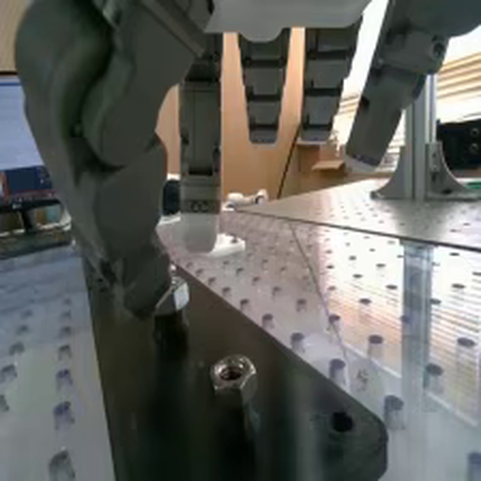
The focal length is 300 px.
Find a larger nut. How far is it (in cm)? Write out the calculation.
Position in the image: (228, 385)
Edge pixels: (213, 381), (256, 381)
Size in pixels = 256 - 213 = 43 px
True size ≈ 1.2 cm
Depth = focal length × true size / size in pixels = 300 × 1.2 / 43 = 8.4 cm
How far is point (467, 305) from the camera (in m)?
0.148
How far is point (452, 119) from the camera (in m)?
2.242
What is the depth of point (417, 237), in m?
0.260
